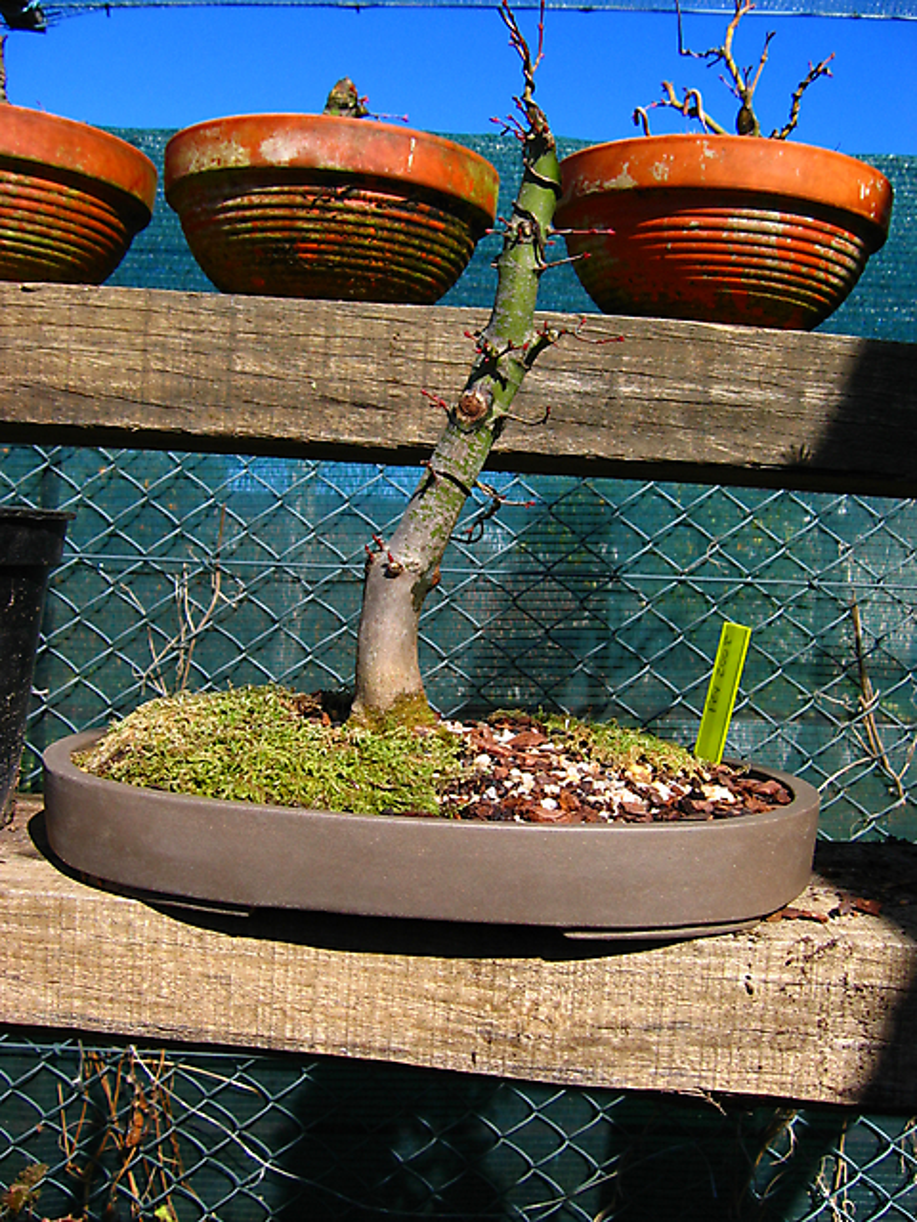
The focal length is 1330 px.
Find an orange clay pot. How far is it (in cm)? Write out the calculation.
Position in the image: (721, 226)
Edges: (556, 222), (885, 233)
Span in the image = sqrt((885 - 556)^2 + (233 - 222)^2) = 329 px
Real span ≈ 22.6 cm
Depth = focal length * real span / span in the image = 1330 * 22.6 / 329 = 91.4 cm
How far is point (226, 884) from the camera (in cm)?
74.1
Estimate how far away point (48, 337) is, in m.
0.89
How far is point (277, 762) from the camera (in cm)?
79.3
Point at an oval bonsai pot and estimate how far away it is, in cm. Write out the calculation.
Position in the image: (434, 858)
Edges: (50, 835), (807, 881)
Span in the image = sqrt((807 - 50)^2 + (881 - 835)^2) = 758 px
Real span ≈ 41.5 cm
Depth = focal length * real span / span in the image = 1330 * 41.5 / 758 = 72.8 cm
